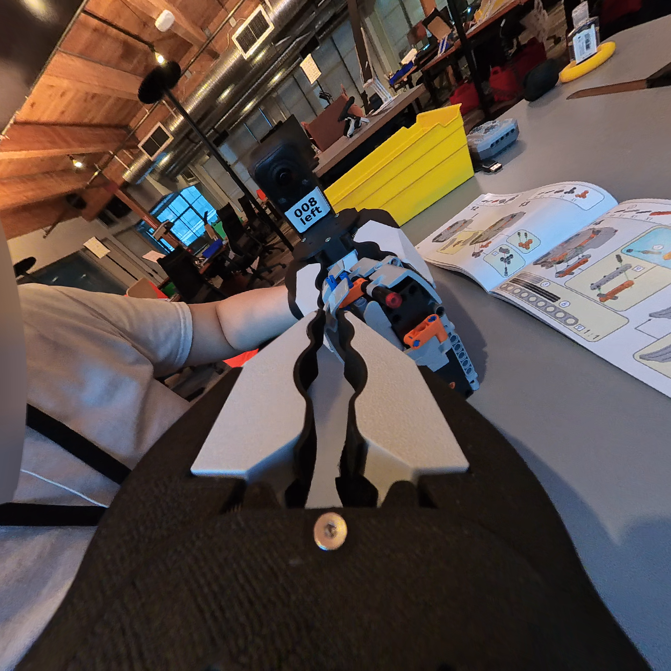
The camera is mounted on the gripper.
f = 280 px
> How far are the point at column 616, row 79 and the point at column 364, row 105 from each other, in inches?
222.2
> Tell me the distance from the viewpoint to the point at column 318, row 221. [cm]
28.3
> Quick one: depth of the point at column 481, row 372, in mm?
211
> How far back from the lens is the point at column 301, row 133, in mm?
3787
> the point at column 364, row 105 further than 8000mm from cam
Nope
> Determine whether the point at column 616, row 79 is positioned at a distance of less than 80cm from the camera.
Yep
